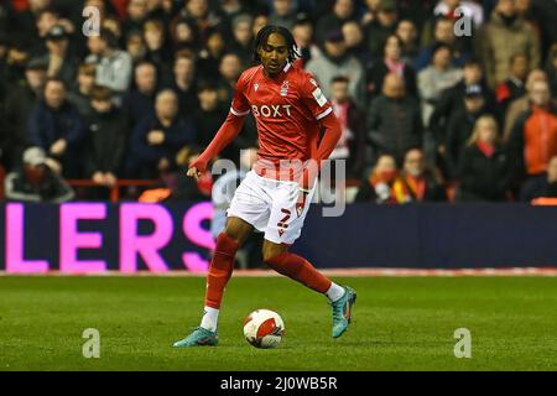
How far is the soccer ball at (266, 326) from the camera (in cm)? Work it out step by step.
Edges: (242, 328), (284, 328)
Real span ~ 31.4 cm
Span in the image = 284 - 242 = 42 px
Focal length ~ 1570 px
Distance = focal length * real span / span in the image = 1570 * 31.4 / 42 = 1173.8 cm
